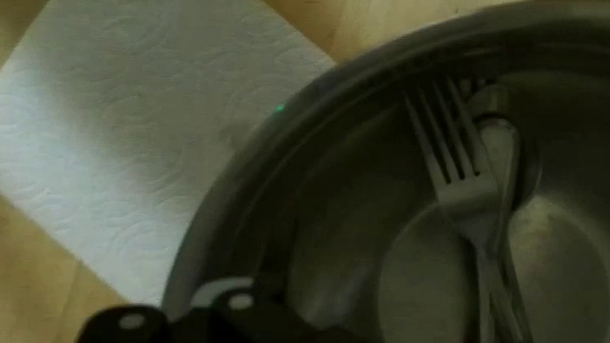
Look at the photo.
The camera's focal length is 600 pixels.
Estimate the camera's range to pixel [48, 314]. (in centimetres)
I'd say 35.6 cm.

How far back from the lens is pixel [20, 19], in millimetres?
Its depth is about 342 mm.

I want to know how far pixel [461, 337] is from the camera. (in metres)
Depth: 0.286 m.

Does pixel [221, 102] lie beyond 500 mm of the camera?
Nope.

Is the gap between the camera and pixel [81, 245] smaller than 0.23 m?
Nope.

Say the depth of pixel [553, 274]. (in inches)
It's 11.3 in away.

